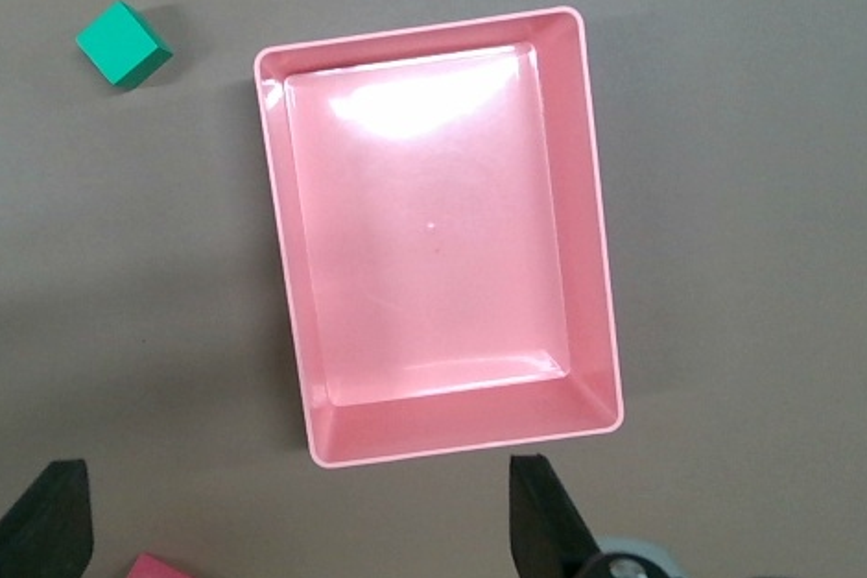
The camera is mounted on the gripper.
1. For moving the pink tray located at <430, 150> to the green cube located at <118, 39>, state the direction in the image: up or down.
up
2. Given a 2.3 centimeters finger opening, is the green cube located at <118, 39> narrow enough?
no
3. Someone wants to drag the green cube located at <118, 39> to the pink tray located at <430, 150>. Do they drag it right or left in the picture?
right
